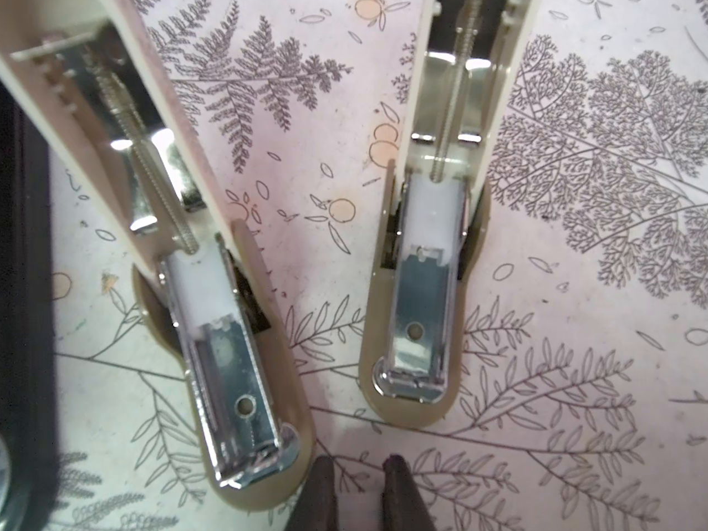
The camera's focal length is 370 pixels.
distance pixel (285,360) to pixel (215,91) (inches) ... 3.7
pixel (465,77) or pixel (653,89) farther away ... pixel (653,89)
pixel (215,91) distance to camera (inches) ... 5.2
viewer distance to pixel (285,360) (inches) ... 3.9
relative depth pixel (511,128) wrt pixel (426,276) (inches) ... 1.4
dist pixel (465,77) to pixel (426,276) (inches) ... 1.7
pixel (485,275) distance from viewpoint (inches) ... 4.5
